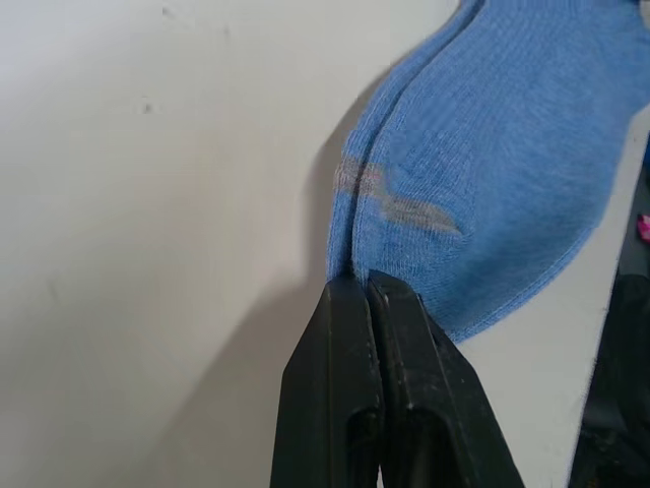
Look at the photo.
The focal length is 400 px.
depth of the light blue socks near column 489, row 172: 12.3 centimeters
deeper object, the spot at column 382, row 116 vs the spot at column 312, row 321: The spot at column 382, row 116
camera-to-spot at column 590, row 118 distance: 15.9 centimeters
real distance the light blue socks near column 489, row 172 to the spot at column 590, row 118: 7.2 centimeters
straight-line distance the spot at column 312, row 321 to the spot at column 224, row 264: 3.0 centimeters
depth reading for the spot at column 224, row 264: 9.5 centimeters
